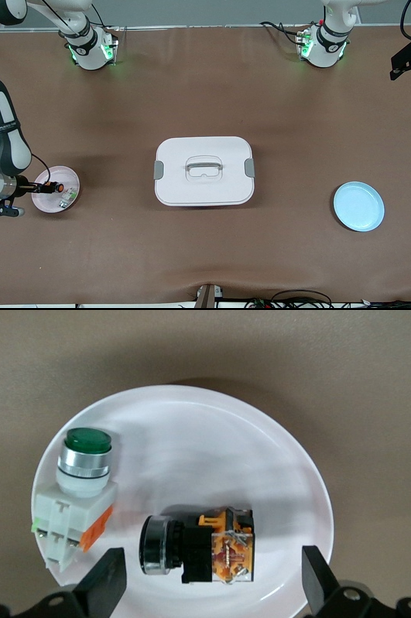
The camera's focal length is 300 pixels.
If the gripper were to line up with the green push-button near (x=76, y=496), would it shift left or right? Answer in a sentence.

To grasp the green push-button near (x=76, y=496), the jaws have to slide left.

Where is the green push-button near (x=76, y=496) vertically relative to where my hand is pointing, in the wrist camera image? Answer in a sentence.

In the gripper's own frame, the green push-button near (x=76, y=496)'s up/down displacement from the approach line is 29 millimeters up.

